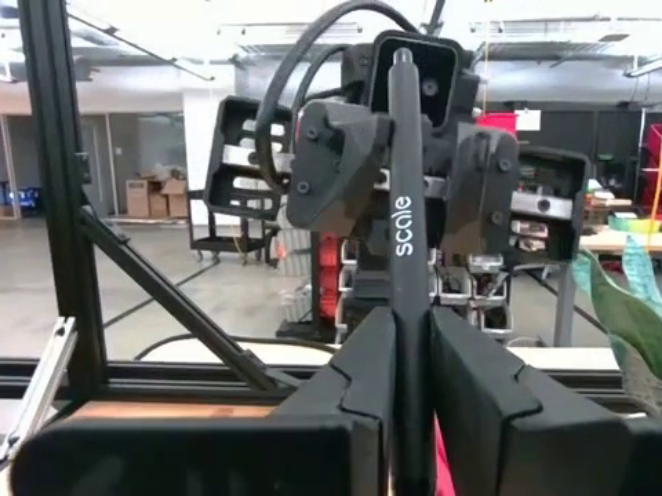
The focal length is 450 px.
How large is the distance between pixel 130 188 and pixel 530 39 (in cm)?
453.2

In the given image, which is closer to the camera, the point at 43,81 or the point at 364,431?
the point at 364,431

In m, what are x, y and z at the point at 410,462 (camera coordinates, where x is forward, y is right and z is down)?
(0.089, 0.016, 0.043)

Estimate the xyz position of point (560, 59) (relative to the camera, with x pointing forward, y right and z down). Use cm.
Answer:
(441.0, 237.3, -194.5)

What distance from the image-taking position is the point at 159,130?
511.5 centimetres

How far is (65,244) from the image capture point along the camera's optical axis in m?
0.52

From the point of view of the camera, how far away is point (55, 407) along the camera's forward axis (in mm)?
539

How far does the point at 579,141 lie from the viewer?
385.5 centimetres

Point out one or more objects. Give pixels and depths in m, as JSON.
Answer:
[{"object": "slim black pen", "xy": [399, 207], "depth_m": 0.121}]

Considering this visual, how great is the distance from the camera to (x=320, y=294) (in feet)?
8.25

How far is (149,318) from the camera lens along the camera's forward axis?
331.2 cm

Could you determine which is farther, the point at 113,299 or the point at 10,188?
the point at 10,188

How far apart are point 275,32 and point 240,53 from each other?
0.47 metres

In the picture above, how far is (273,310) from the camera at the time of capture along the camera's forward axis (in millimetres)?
3267

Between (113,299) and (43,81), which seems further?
(113,299)

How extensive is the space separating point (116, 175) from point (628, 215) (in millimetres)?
4947

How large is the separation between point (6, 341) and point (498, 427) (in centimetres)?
350.8

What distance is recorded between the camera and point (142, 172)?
5.18 meters
